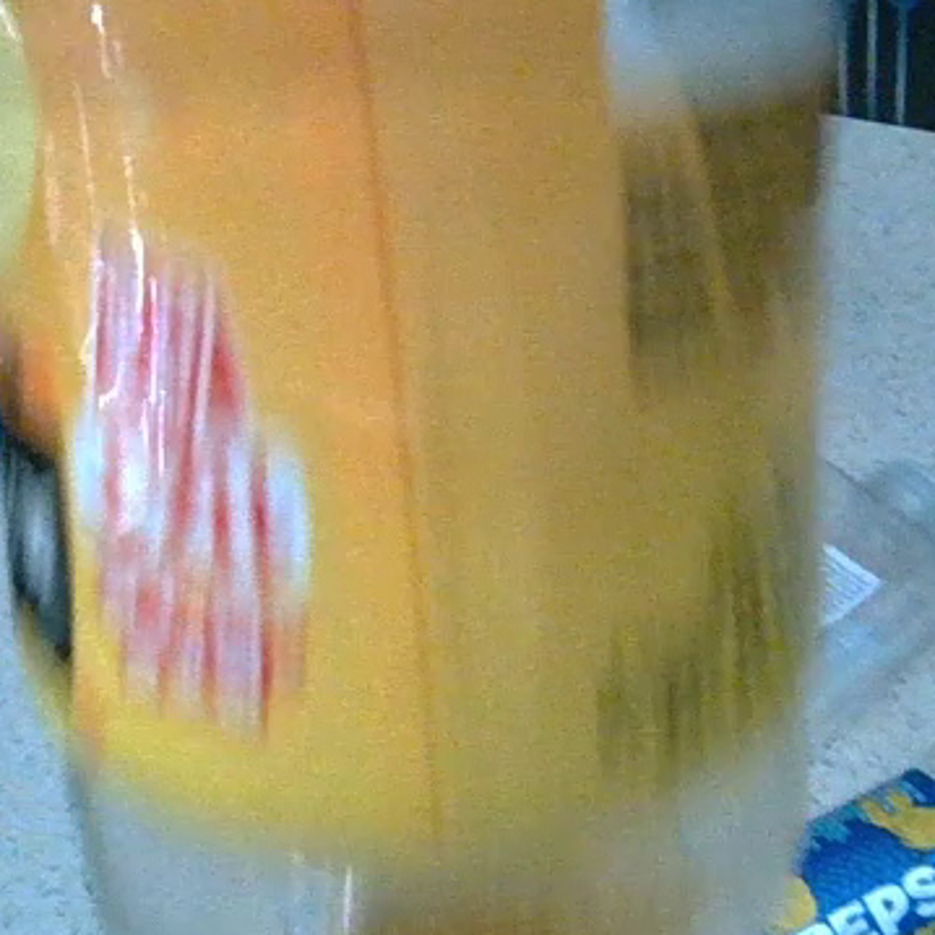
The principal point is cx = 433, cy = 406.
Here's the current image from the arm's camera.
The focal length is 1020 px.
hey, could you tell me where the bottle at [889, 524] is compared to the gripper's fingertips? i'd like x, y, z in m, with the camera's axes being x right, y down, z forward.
(0.173, 0.011, 0.295)
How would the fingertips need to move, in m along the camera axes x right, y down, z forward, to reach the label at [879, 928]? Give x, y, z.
(0.128, 0.117, 0.200)
